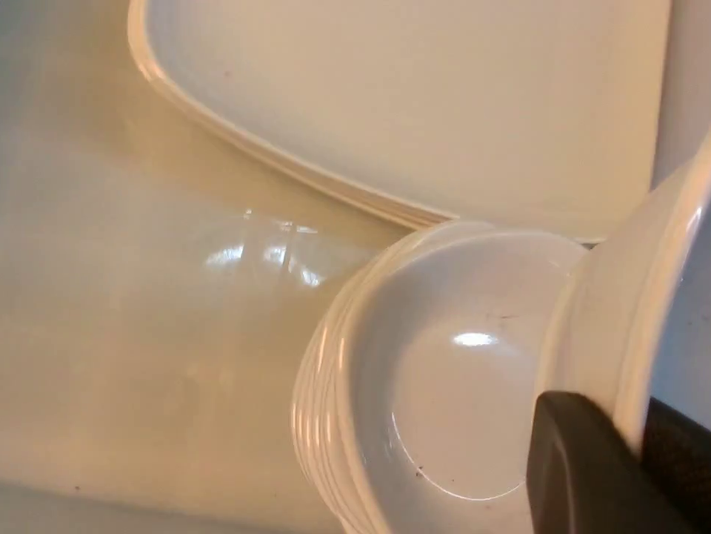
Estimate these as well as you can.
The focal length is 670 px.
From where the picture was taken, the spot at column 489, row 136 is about 0.308 meters away.
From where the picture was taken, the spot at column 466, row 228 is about 0.251 meters away.
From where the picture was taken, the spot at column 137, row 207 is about 0.287 meters away.
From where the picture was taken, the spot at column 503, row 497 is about 0.253 meters away.
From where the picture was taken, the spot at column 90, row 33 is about 0.300 meters away.
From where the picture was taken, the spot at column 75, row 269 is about 0.272 meters away.
